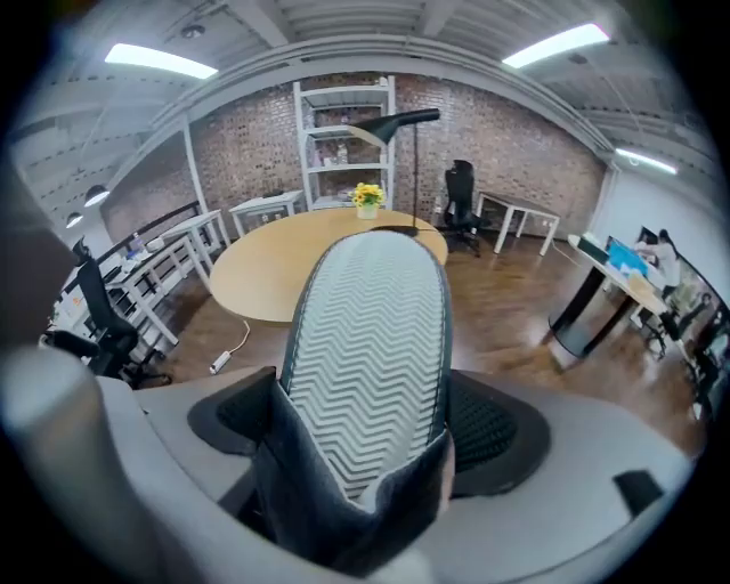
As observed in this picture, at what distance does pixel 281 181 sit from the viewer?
2.27m

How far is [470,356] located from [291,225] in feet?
4.76

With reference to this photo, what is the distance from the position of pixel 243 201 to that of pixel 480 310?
12.274 ft

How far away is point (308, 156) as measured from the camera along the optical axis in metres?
1.84

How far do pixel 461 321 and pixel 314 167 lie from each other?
2255 millimetres

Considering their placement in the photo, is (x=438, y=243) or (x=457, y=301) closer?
(x=438, y=243)

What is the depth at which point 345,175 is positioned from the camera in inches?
91.14

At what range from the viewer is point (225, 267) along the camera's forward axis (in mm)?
582

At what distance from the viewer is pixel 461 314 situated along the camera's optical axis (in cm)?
136.7

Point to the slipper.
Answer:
[367,342]

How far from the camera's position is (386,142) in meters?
0.46

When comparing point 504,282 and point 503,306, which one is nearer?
point 503,306

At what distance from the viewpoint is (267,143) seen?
6.262ft

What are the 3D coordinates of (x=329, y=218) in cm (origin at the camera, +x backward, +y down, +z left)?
(-97.0, -42.7, 20.6)

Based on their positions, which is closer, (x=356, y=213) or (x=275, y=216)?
(x=356, y=213)

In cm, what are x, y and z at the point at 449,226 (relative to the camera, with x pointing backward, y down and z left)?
(-218.1, -89.2, -120.5)

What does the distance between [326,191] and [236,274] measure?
7.996ft

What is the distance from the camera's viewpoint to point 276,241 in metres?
0.74
